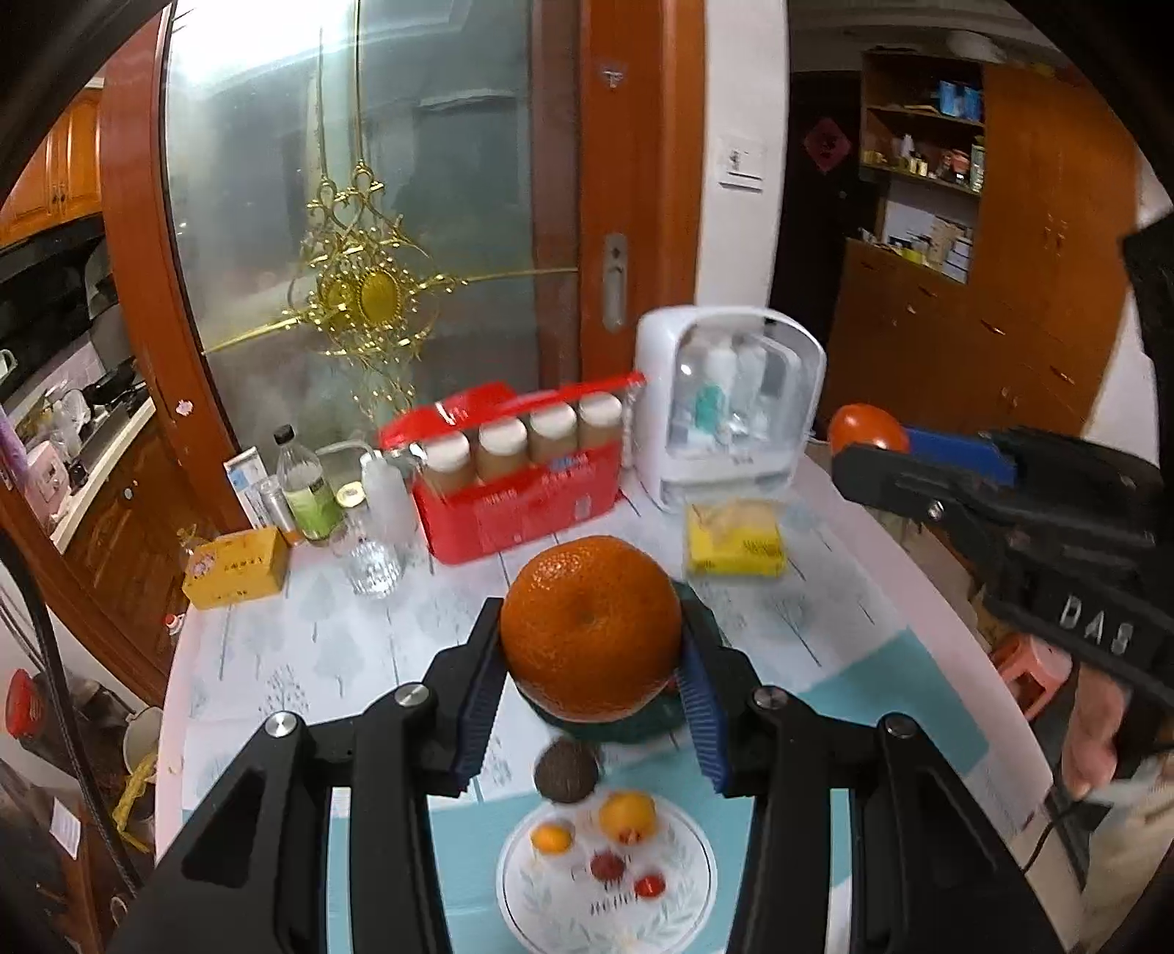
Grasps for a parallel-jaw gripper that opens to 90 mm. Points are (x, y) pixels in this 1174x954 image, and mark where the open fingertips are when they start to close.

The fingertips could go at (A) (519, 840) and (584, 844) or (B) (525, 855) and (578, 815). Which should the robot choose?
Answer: A

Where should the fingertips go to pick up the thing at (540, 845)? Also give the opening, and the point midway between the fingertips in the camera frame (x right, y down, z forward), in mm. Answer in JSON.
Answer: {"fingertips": [[528, 854], [576, 826]], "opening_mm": 55, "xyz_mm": [-30, 321, 333]}

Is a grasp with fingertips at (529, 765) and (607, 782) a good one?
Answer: Yes

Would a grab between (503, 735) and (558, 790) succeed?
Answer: No

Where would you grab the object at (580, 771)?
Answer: [[524, 777], [608, 768]]

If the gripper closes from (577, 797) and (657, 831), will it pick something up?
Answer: No

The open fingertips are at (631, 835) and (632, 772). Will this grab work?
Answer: No

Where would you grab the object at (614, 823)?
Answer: [[623, 862], [632, 779]]

